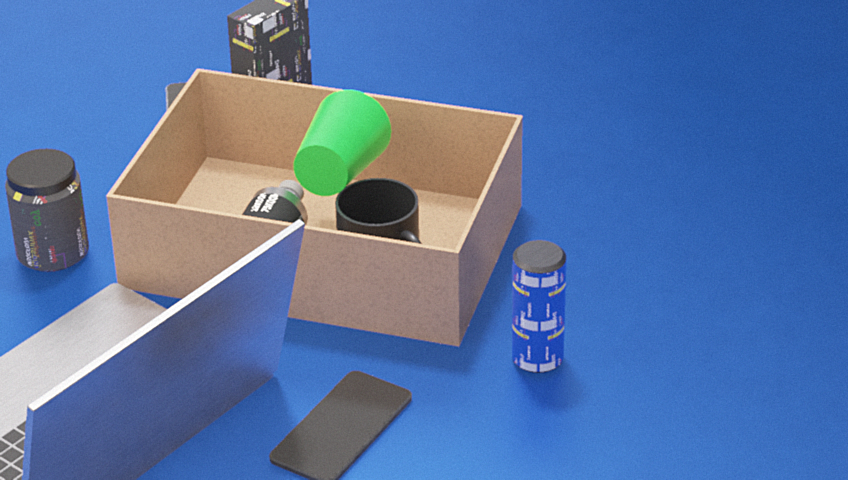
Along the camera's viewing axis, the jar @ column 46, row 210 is 228 cm out.
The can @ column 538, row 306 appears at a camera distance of 213 cm.
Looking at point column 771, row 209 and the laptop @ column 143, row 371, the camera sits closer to the laptop @ column 143, row 371.
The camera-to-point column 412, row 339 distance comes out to 223 cm.
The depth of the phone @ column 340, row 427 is 211 cm.
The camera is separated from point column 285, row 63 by 246 cm.
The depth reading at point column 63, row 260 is 232 cm.
